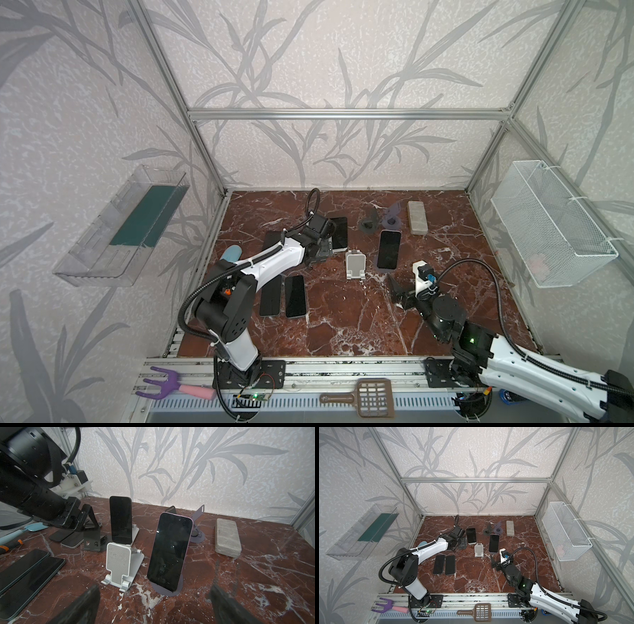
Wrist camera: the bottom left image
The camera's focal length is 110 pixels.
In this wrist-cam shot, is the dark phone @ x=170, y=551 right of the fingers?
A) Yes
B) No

A

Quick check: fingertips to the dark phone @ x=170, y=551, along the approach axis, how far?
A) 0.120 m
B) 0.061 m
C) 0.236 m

A

